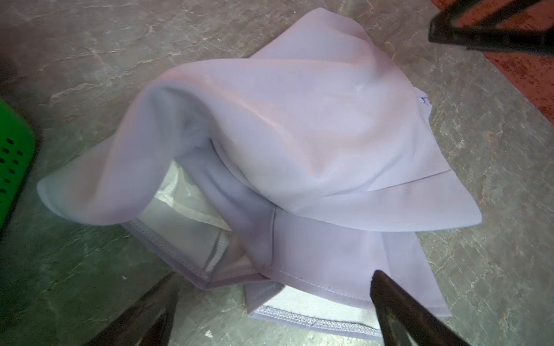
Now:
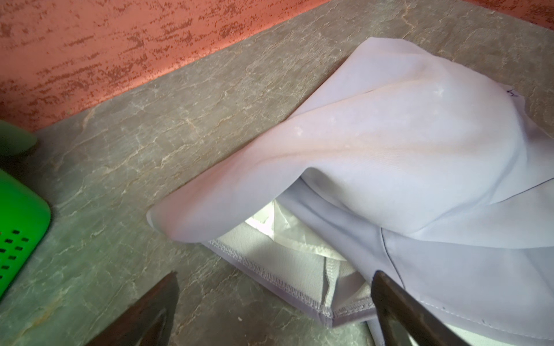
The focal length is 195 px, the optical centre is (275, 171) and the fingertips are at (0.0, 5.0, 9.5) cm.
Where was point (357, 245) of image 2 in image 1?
[247, 220]
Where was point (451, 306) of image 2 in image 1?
[307, 276]
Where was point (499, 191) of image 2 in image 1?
[376, 182]
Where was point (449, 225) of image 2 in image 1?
[327, 205]
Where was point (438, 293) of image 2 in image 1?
[302, 265]
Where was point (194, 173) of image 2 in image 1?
[94, 121]
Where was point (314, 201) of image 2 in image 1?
[218, 174]
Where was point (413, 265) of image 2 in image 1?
[291, 239]
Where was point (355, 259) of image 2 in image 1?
[242, 232]
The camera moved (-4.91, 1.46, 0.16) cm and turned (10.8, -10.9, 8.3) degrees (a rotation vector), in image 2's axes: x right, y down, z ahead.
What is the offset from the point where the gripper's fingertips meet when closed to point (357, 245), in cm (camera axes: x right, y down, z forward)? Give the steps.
Match in image 1: (247, 220)
Lens distortion: small
Corrected for the turn = (247, 220) rotated by (-10.8, 10.9, -8.3) degrees = (294, 262)
Disparity in x = 294 - 357 = -63 px
Pixels from centre = 294 - 275 = 19 px
Depth = (focal length × move right - pixels from centre × move ahead) / disparity = (195 × (-4.91) - 19 × 0.16) / (-63) = (-957.45 - 3.04) / (-63) = -960.49 / (-63) = 15.2 cm
Right of the camera ≈ 6.4 cm
Down from the camera ≈ 5.4 cm
Offset = (right, down, depth) - fingertips = (6.4, 5.4, 15.2) - (0.0, 5.0, 9.5) = (6.4, 0.4, 5.7) cm
Would the fingertips close on that exact spot? no
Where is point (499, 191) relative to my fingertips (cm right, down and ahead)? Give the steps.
Match in image 1: (376, 182)
Lens distortion: small
Corrected for the turn = (376, 182) rotated by (-10.8, 10.9, -8.3) degrees = (436, 203)
Disparity in x = 436 - 499 = -63 px
Pixels from centre = 436 - 275 = 161 px
Depth = (focal length × move right - pixels from centre × move ahead) / disparity = (195 × (-4.91) - 161 × 0.16) / (-63) = (-957.45 - 25.76) / (-63) = -983.21 / (-63) = 15.6 cm
Right of the camera = (x - centre x) × depth / focal length = (499 - 275) × 15.6 / 195 = 17.9 cm
Down from the camera = (y - centre y) × depth / focal length = (191 - 171) × 15.6 / 195 = 1.6 cm
Offset = (right, down, depth) - fingertips = (17.9, 1.6, 15.6) - (0.0, 5.0, 9.5) = (17.9, -3.4, 6.1) cm
Would the fingertips close on that exact spot? no
